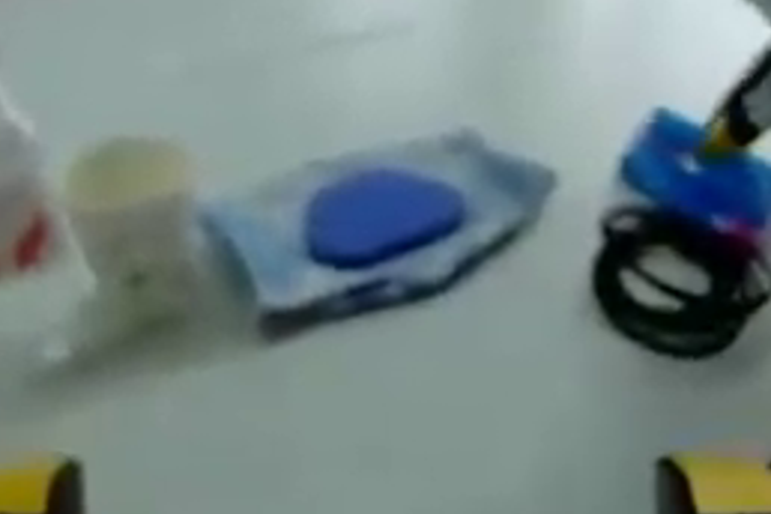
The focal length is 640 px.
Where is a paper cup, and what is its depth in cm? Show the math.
Position in the image: (132, 186)
Edges: (131, 138), (131, 318)
Size in the image = 318 - 138 = 180 px
Physical size: about 9.5 cm
Depth = focal length * physical size / size in the image = 640 * 9.5 / 180 = 33.8 cm
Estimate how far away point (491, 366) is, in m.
0.31
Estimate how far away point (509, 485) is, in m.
0.25
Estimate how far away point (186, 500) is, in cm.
24.0
